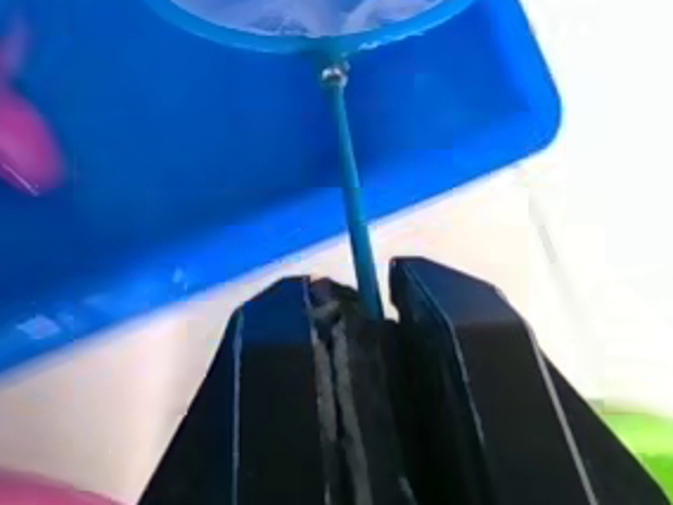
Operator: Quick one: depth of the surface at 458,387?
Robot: 6.9 cm.
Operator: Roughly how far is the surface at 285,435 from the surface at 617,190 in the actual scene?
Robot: 29.6 cm.
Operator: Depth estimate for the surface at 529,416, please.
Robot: 6.7 cm.
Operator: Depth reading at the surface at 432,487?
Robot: 6.8 cm.
